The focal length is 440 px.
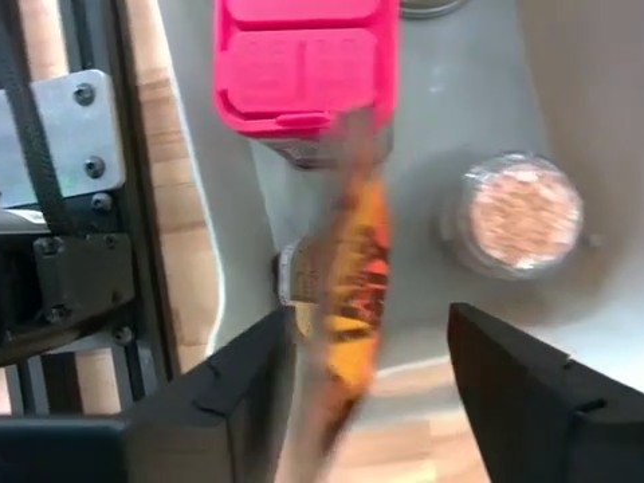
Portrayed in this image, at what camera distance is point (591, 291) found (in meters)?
0.176

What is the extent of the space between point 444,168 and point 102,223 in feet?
0.478

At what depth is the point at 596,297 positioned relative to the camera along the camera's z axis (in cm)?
17.2

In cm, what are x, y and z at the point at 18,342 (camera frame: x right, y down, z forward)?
(-9.0, 3.0, 12.9)

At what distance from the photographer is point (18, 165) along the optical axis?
0.616 feet

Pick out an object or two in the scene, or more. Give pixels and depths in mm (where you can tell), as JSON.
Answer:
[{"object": "orange snack packet", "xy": [354, 275]}, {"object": "copper-lidded jar", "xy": [518, 215], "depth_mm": 123}, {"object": "pink-lidded box", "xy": [303, 61], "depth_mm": 108}]

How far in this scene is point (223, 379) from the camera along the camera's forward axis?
0.068 metres

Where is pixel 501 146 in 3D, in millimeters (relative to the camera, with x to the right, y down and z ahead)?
(75, -40, 179)

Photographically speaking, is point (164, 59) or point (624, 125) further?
point (164, 59)

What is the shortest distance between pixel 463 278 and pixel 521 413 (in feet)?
0.385

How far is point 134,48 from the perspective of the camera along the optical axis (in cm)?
20.5

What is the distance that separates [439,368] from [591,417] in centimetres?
13.8

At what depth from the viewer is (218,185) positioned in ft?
0.513

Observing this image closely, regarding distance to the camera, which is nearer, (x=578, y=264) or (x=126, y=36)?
(x=578, y=264)

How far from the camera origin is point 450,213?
152mm

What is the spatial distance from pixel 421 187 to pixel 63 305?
14.1 centimetres

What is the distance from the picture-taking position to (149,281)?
192 millimetres

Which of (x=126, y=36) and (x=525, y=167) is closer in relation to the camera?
(x=525, y=167)
